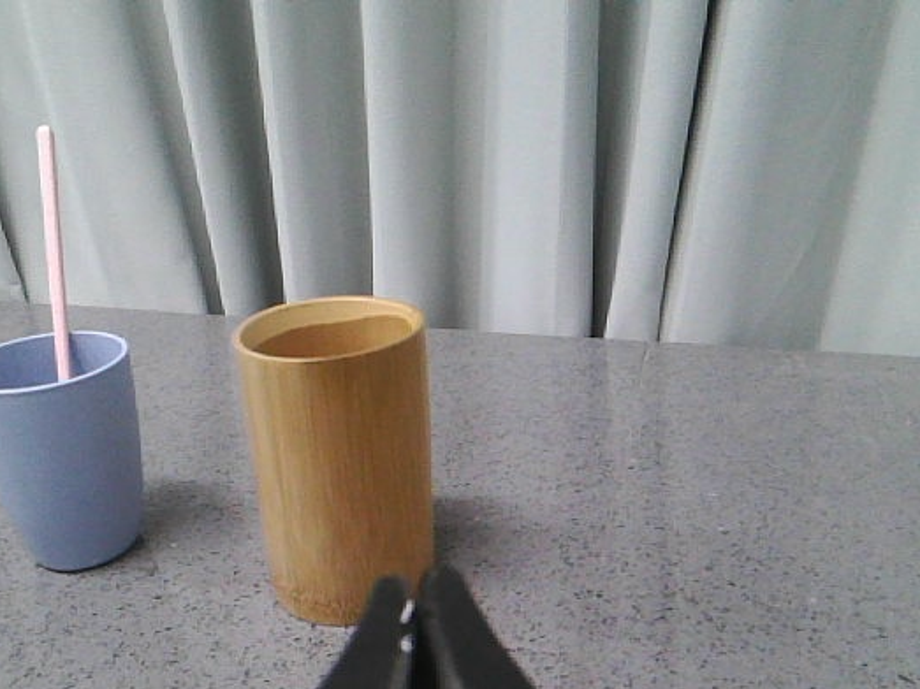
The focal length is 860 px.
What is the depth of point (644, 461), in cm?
50.9
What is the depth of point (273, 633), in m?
0.382
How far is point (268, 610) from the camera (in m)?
0.397
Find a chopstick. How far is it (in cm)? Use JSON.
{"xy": [50, 246], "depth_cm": 44.1}
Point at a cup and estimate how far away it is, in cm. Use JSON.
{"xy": [50, 452], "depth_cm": 39.2}
